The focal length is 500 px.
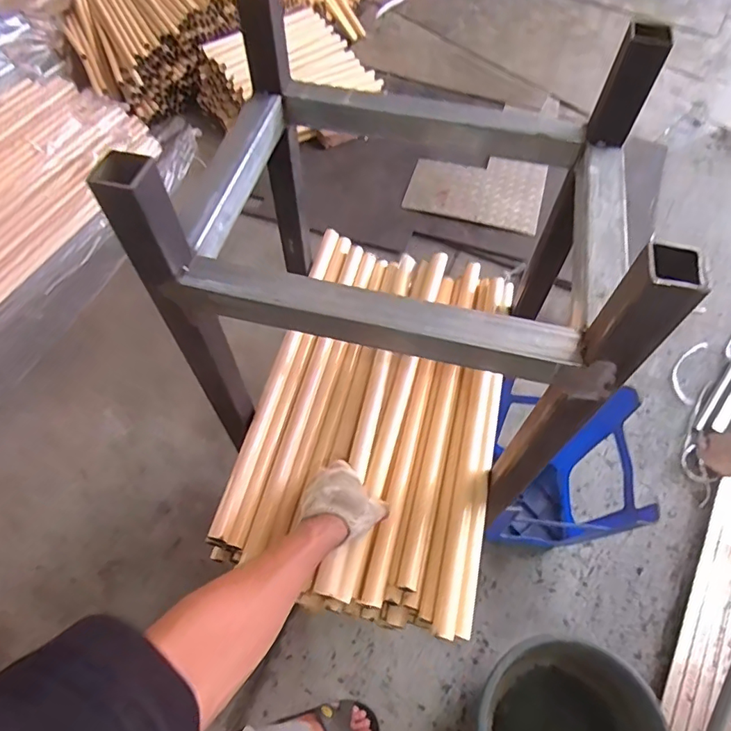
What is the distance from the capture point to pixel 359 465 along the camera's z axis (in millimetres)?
713

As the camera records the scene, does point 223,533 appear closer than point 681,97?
Yes

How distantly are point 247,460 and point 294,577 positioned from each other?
262 mm

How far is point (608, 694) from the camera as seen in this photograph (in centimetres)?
113.4

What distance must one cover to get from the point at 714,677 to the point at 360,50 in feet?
8.813

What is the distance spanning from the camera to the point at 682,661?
3.983 ft

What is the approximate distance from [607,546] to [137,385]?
144.4 centimetres

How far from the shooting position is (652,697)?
1110 millimetres

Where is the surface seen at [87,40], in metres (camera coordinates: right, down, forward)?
(-1.162, -1.359, 2.093)

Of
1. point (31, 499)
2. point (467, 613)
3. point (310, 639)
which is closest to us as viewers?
point (467, 613)

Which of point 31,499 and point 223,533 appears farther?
point 31,499

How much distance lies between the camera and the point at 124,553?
1.328 meters

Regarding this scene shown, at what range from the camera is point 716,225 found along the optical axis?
190.7 centimetres

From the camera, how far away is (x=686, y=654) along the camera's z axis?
3.992ft

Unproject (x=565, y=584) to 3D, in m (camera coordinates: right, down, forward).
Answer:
(0.525, 0.576, 1.314)

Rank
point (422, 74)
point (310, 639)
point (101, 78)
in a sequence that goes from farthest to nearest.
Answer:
point (422, 74)
point (101, 78)
point (310, 639)

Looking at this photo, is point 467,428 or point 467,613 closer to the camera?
point 467,613

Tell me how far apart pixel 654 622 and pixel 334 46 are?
2.395 meters

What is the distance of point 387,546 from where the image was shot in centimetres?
69.4

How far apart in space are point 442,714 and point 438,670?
0.090 m

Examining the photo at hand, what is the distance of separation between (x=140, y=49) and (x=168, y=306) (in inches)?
80.23

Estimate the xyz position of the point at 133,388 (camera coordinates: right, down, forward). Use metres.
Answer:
(-0.722, 0.070, 1.554)

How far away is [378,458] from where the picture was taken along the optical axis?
725 mm
